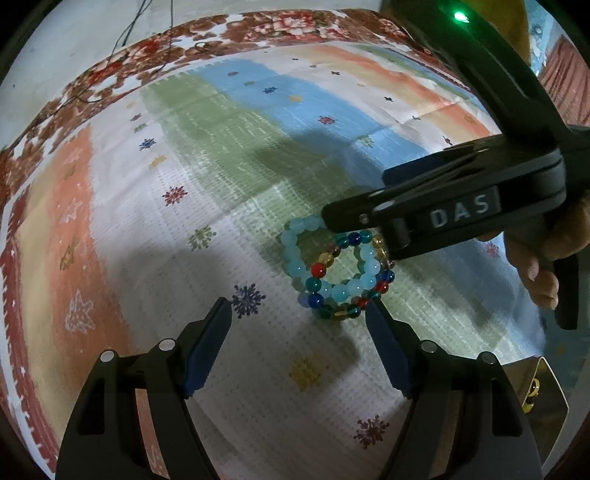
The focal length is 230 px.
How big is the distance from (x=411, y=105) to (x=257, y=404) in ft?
1.43

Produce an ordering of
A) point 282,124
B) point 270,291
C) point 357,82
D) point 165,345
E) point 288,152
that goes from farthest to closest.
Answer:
point 357,82, point 282,124, point 288,152, point 270,291, point 165,345

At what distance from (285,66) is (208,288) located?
42.7 centimetres

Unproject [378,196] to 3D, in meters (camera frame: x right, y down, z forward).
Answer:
(0.037, -0.022, 0.100)

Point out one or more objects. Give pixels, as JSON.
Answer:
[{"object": "floral-edged bed", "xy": [257, 26]}, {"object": "multicoloured bracelet", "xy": [318, 271]}, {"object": "pale blue bracelet", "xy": [301, 264]}]

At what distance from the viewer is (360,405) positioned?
11.0 cm

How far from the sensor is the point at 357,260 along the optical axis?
0.16 m

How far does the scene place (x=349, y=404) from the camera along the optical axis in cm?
11.1

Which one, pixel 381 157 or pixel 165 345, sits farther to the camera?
pixel 381 157

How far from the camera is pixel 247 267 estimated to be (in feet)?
0.49

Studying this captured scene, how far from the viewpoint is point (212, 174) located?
191mm

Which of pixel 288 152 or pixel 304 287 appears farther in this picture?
pixel 288 152

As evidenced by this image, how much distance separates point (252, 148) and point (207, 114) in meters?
0.11

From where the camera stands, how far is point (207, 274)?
0.15 meters

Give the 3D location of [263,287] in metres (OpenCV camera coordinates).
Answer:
(-0.023, 0.028, 0.145)

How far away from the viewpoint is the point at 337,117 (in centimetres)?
25.0

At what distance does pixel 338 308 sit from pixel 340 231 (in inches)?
1.89

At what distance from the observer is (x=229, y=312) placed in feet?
0.37
